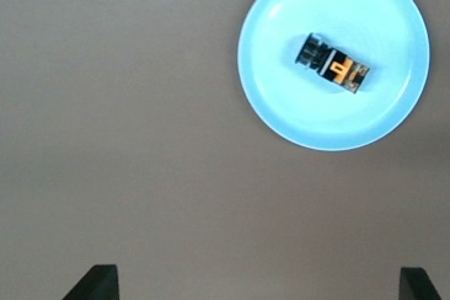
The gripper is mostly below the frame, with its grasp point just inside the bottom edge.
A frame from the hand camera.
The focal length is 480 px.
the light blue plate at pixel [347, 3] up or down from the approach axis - Up.
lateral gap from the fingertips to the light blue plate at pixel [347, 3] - Right by 6.6 centimeters.
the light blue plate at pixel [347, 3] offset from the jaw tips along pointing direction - 31.5 centimeters.
